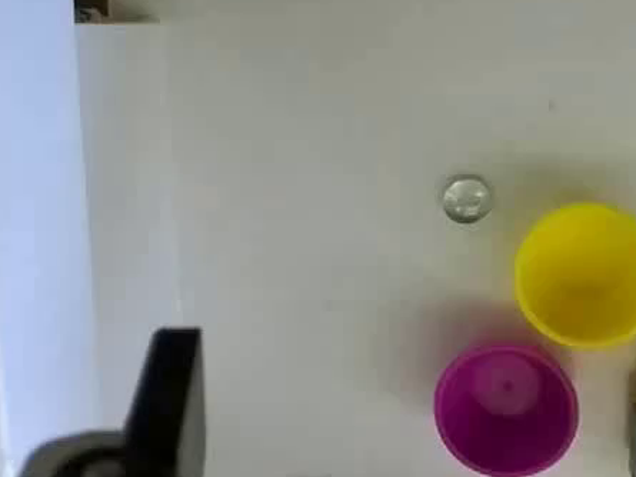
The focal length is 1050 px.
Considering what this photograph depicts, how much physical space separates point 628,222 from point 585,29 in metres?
0.08

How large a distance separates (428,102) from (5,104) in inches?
8.73

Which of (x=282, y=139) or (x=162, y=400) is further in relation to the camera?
(x=282, y=139)

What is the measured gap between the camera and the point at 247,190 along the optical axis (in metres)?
0.48

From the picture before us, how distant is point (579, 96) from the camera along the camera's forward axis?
44.3 cm

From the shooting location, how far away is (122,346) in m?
0.42

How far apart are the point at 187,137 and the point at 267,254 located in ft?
0.22

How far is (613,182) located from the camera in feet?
1.47

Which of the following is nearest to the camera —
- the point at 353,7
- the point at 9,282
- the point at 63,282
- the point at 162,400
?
the point at 162,400

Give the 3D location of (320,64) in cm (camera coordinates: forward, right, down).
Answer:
(46.3, 0.1, -7.7)

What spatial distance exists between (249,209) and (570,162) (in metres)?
0.15

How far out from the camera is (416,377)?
487 mm

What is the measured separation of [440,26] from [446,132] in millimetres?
46

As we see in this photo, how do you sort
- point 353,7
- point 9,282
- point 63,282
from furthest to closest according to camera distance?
point 353,7, point 63,282, point 9,282

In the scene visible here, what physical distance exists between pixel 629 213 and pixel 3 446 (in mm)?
281

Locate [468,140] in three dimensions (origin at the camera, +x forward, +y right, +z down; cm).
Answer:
(45.7, 6.5, -4.3)

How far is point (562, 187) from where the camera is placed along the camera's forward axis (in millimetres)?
454

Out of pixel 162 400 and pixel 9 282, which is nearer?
pixel 162 400

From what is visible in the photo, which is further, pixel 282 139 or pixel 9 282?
pixel 282 139

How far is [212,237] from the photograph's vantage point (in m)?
0.49

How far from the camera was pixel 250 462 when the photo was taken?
51.2 centimetres

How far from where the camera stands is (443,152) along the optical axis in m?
0.46

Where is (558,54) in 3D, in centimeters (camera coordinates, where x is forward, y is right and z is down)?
(44.1, 10.0, -7.7)
